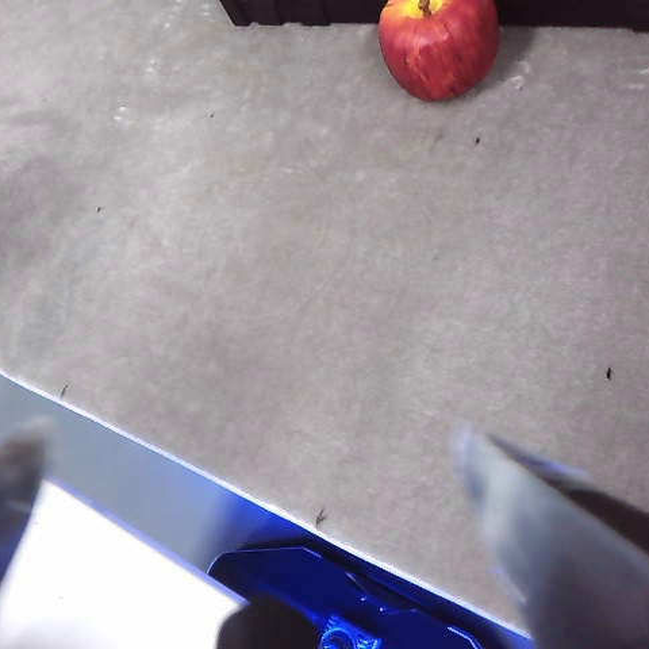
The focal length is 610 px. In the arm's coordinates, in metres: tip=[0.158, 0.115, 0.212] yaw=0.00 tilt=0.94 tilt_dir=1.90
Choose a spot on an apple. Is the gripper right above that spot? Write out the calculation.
Apple: at (438, 43)
Where the gripper would land: (420, 561)
Error right in the image ≈ 0.053 m
Error up in the image ≈ 0.267 m
Image right, in the arm's axes = (cos(yaw), sin(yaw)) = (cos(0.00), sin(0.00)) = (1.000, 0.000)
Image up, in the arm's axes = (-sin(yaw), cos(yaw)) = (0.000, 1.000)
Move = error right × image right + error up × image up = 0.053 × (1.000, 0.000) + 0.267 × (0.000, 1.000) = (0.053, 0.267) m
New position = tip + move = (0.158, 0.115) + (0.053, 0.267) = (0.211, 0.382) m
Length of the move = √(0.053² + 0.267²) = 0.272 m
Lined up (within 0.02 m)? 0.272 ≥ 0.02, so no
